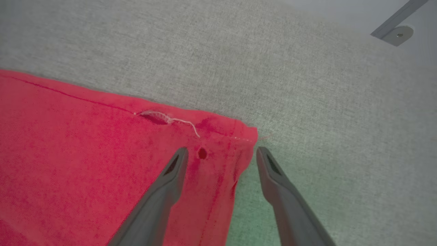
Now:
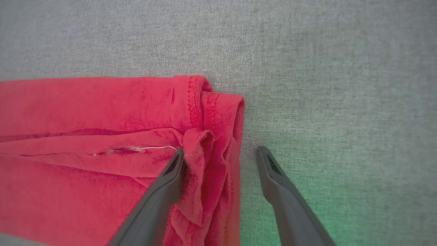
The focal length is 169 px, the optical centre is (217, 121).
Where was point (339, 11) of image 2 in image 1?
hidden
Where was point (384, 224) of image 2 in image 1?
out of view
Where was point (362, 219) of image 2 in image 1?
out of view
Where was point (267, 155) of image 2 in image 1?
on the gripper
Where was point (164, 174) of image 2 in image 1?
on the gripper
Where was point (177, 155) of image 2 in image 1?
on the gripper
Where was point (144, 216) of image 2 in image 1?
on the gripper
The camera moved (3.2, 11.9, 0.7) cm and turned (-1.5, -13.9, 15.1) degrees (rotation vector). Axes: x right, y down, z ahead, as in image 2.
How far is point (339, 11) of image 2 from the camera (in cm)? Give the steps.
In image 1: hidden, so can't triangulate
Depth by eye: about 9.9 cm
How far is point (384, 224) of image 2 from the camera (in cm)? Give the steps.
In image 1: out of view, so can't triangulate
Depth by eye: about 8.1 cm
